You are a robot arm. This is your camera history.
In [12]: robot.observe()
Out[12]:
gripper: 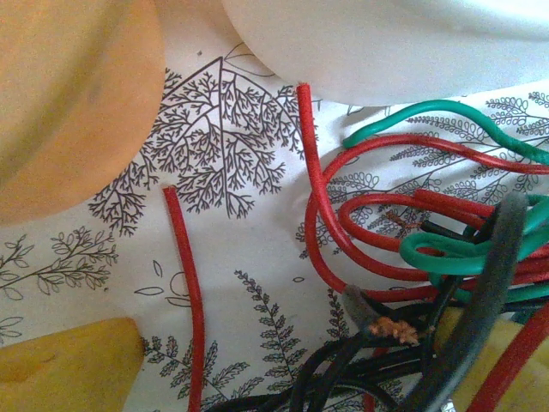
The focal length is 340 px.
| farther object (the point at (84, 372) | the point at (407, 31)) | The point at (84, 372). |
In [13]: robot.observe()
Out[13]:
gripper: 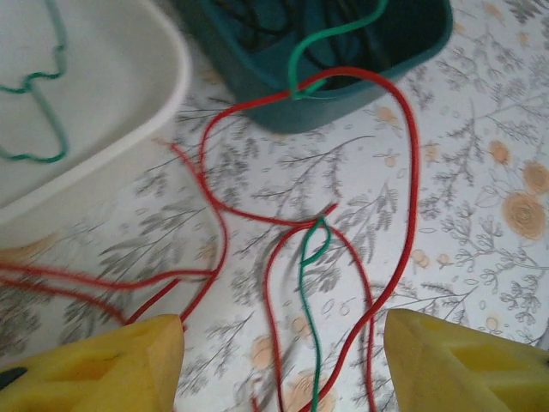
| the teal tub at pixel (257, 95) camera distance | 196 millimetres. |
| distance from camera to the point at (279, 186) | 233 millimetres. |
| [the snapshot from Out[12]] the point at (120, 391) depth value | 85 millimetres. |
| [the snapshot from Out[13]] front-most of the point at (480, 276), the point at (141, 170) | The point at (141, 170). |
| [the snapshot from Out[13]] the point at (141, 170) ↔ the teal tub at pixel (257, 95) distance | 87 millimetres. |
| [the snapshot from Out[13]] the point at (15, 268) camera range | 185 millimetres. |
